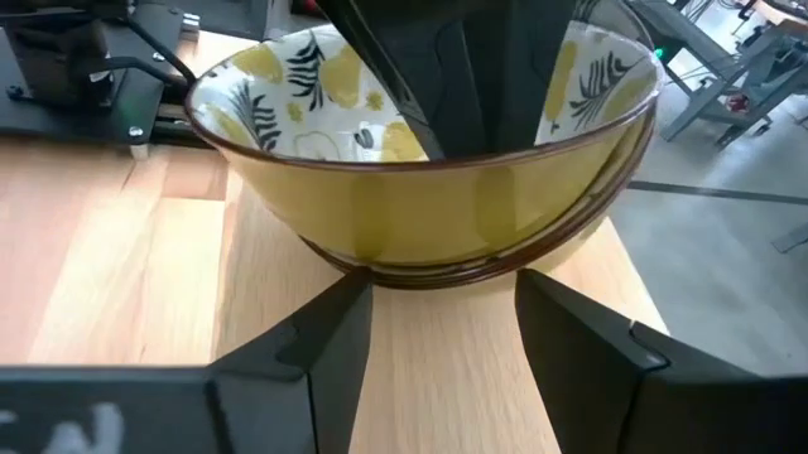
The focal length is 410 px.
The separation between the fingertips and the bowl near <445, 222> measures 28 millimeters.
